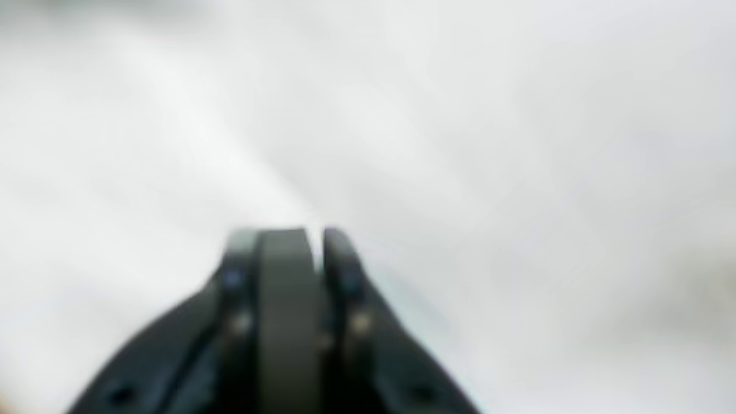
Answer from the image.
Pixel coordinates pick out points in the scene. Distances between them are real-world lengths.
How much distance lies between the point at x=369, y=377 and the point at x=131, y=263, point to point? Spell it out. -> seven centimetres
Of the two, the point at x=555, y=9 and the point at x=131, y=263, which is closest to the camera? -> the point at x=131, y=263
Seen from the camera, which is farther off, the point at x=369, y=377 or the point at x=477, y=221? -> the point at x=477, y=221
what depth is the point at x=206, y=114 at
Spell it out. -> sixteen centimetres
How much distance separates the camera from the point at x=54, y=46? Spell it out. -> sixteen centimetres
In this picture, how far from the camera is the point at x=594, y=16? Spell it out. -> seventeen centimetres
